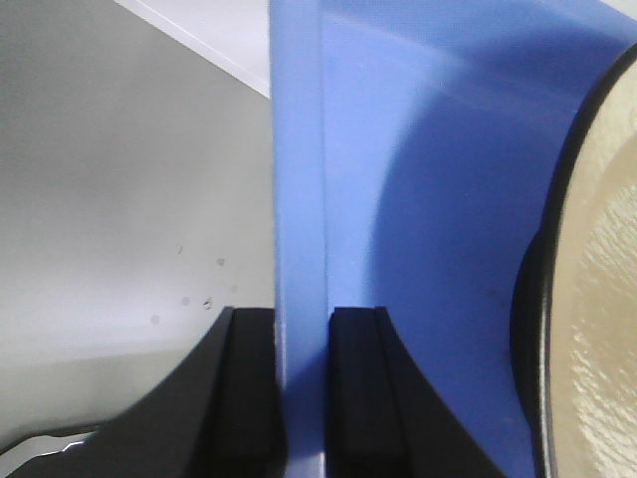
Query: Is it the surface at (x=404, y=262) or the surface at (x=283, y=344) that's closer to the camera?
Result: The surface at (x=283, y=344)
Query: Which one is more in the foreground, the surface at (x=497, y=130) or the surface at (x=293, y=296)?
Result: The surface at (x=293, y=296)
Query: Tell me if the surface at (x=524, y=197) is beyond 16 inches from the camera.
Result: No
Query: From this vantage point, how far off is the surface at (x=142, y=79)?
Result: Roughly 40.9 inches
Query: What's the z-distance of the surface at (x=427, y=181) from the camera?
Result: Roughly 7.1 inches
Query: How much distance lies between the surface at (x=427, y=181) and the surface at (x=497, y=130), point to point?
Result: Roughly 1.9 inches
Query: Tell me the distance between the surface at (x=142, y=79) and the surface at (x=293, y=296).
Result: Roughly 41.2 inches
